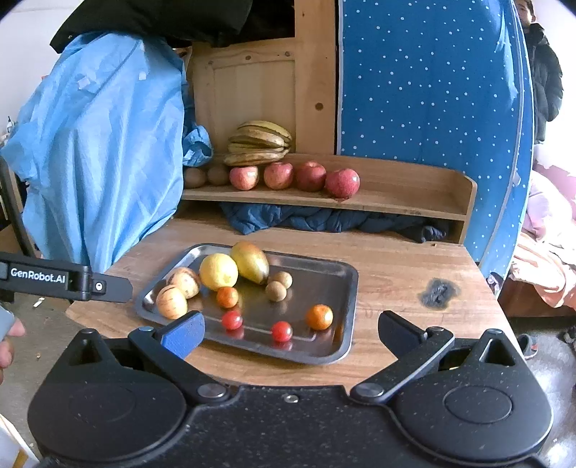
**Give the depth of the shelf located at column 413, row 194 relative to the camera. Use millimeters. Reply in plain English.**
The z-distance from the camera to the shelf located at column 413, row 194 is 556 mm.

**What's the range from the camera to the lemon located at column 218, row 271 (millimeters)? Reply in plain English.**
The estimated depth of the lemon located at column 218, row 271 from the camera is 366 mm.

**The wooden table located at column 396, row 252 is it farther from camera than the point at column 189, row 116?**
no

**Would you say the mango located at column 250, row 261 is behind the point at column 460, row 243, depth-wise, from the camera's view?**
no

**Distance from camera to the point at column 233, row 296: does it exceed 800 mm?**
no

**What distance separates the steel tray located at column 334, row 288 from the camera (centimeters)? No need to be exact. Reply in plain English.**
The range from the camera to the steel tray located at column 334, row 288 is 40 cm.

